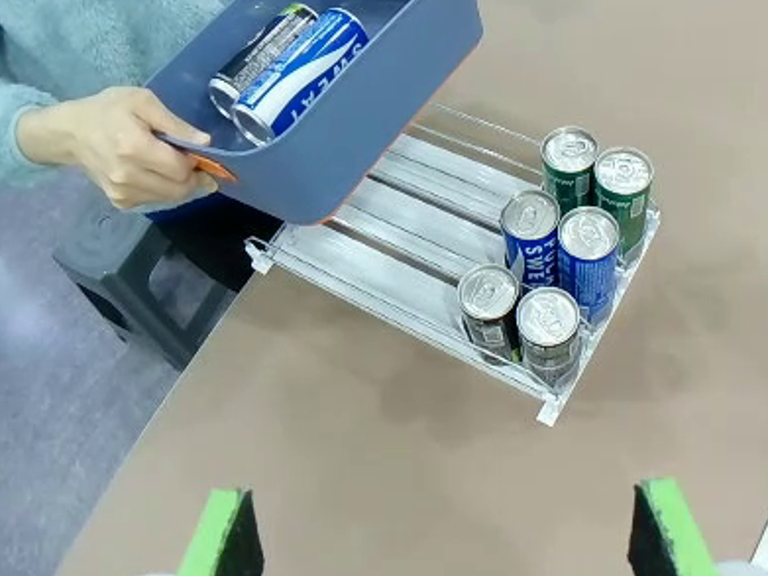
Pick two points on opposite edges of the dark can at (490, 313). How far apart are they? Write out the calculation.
Physical size ≈ 4.4 cm
Opposite edges: (462, 313), (515, 313)
Apparent size = 515 - 462 = 53 px
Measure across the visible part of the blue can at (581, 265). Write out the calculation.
Physical size ≈ 4.9 cm
Opposite edges: (560, 265), (617, 265)
Apparent size = 617 - 560 = 57 px
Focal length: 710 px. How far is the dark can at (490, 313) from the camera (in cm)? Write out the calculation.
Distance = focal length × physical size / apparent size = 710 × 4.4 / 53 = 58.9 cm
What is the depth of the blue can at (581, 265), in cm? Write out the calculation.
Distance = focal length × physical size / apparent size = 710 × 4.9 / 57 = 61.0 cm
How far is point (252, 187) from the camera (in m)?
0.52
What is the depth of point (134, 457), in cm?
69.6
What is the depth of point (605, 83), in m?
0.83
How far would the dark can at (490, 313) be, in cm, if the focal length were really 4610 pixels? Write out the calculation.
Distance = focal length × physical size / apparent size = 4610 × 4.4 / 53 = 382.7 cm
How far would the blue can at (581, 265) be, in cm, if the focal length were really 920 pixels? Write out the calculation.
Distance = focal length × physical size / apparent size = 920 × 4.9 / 57 = 79.1 cm
